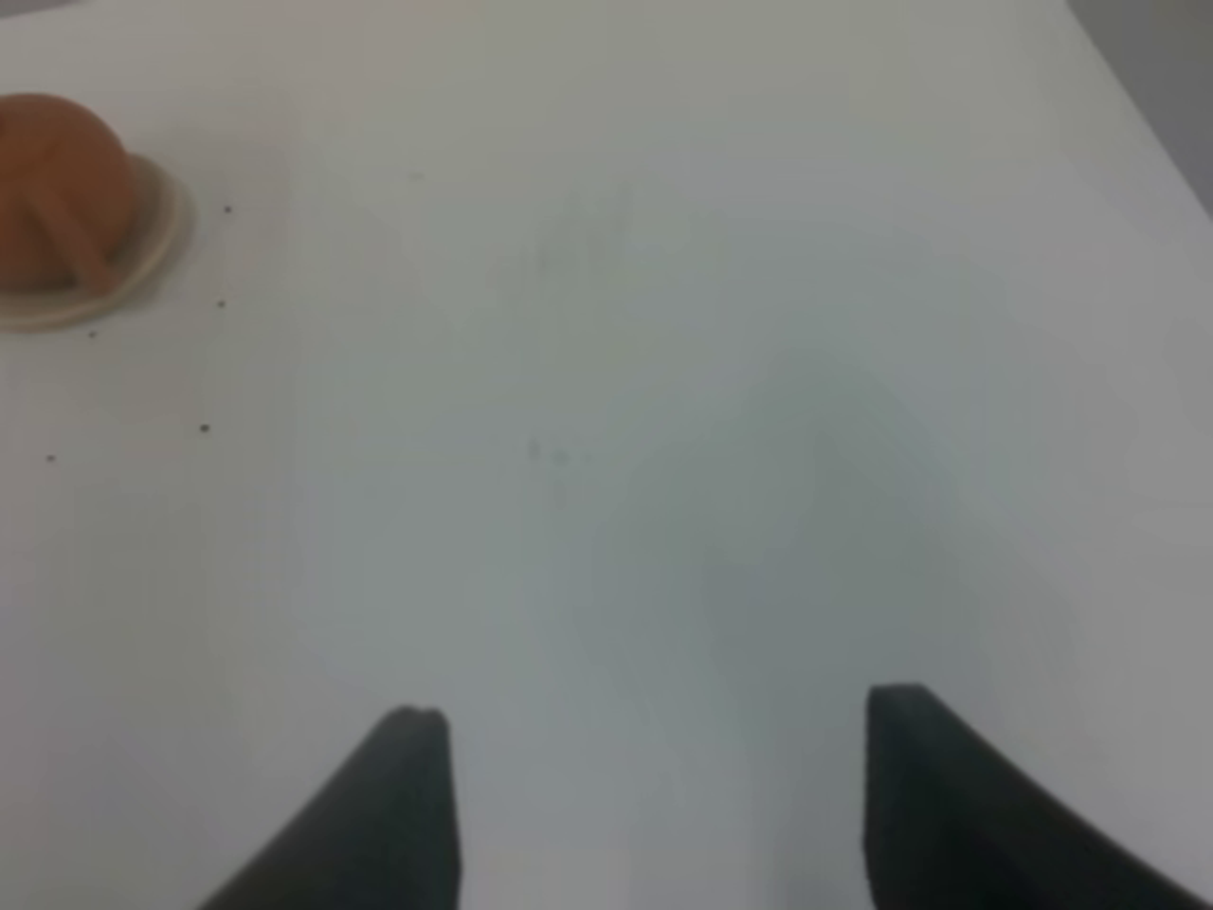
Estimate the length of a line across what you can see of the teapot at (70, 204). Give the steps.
Real size ≈ 7.2 cm
Endpoints: (70, 101), (70, 281)
Size in the image = 281 - 101 = 180 px
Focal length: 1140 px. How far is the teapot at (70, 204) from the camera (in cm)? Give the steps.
Distance = focal length × real size / size in the image = 1140 × 7.2 / 180 = 45.6 cm
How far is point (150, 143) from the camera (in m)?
0.58
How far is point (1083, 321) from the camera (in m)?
0.43
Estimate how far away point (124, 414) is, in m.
0.48
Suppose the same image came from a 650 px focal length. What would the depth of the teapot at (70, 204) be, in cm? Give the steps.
Distance = focal length × real size / size in the image = 650 × 7.2 / 180 = 26.0 cm
